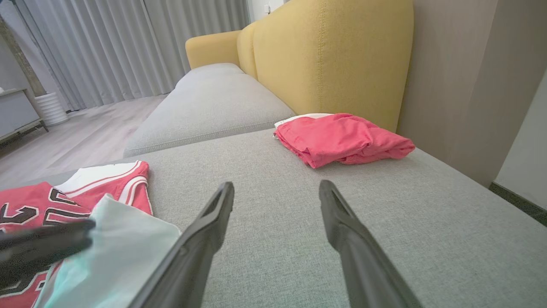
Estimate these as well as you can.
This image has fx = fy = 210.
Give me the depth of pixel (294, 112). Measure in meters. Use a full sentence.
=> Looking through the camera, pixel (294, 112) is about 0.726 meters away.
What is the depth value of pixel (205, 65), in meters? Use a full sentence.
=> Along the camera's viewing axis, pixel (205, 65) is 2.716 meters out.
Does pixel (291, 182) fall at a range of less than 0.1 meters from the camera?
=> no
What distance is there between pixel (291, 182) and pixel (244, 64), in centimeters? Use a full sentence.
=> Pixel (244, 64) lies at a distance from pixel (291, 182) of about 208.9 centimeters.
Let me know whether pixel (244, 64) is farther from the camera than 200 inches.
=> no
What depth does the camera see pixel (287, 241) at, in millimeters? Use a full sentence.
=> The camera is separated from pixel (287, 241) by 202 millimeters.
